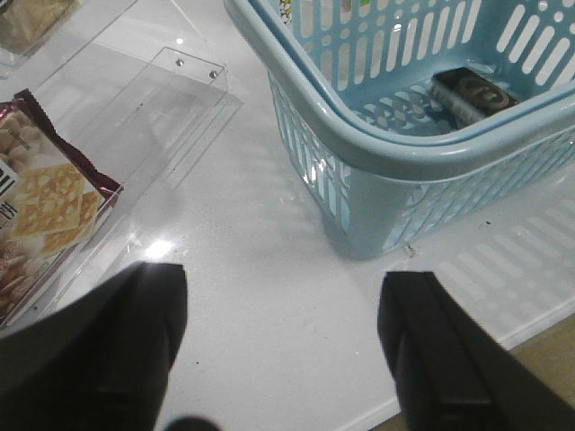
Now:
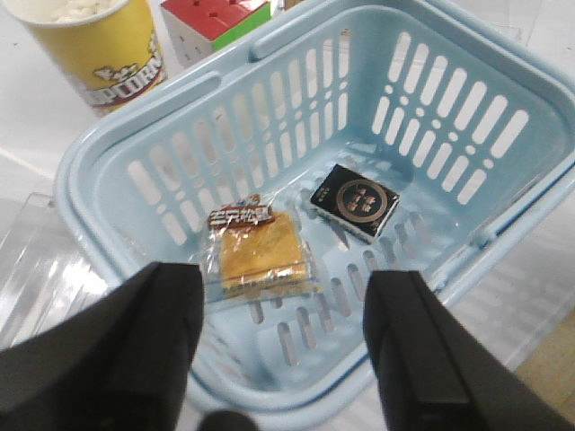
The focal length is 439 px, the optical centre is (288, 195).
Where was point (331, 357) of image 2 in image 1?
[422, 233]
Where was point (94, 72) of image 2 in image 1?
out of view
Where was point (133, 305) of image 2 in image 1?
on the gripper
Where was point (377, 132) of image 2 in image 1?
[502, 49]
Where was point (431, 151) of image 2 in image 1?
[560, 63]
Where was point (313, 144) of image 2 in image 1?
[434, 49]
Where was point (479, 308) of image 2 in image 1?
out of view
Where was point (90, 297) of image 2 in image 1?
[199, 145]
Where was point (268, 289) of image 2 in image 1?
hidden
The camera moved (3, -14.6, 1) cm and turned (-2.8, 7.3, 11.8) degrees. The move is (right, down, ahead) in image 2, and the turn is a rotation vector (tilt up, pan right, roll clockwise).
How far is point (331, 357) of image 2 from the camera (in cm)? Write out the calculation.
Same point in image 1: (422, 233)
Lens distortion: small
With the camera's turn undone = (422, 233) rotated by (2.8, -7.3, -11.8) degrees = (366, 189)
Shift in y = 189 - 357 = -168 px
Pixels from centre = 189 - 195 = -6 px
Depth = (focal length × move down - pixels from centre × move ahead) / shift = (439 × (-14.6) - (-6) × 1) / (-168) = (-6409.4 - (-6)) / (-168) = -6403.4 / (-168) = 38.1 cm
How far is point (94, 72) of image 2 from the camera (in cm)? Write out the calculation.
Same point in image 1: out of view, so can't triangulate
Depth by eye ≈ 40.9 cm
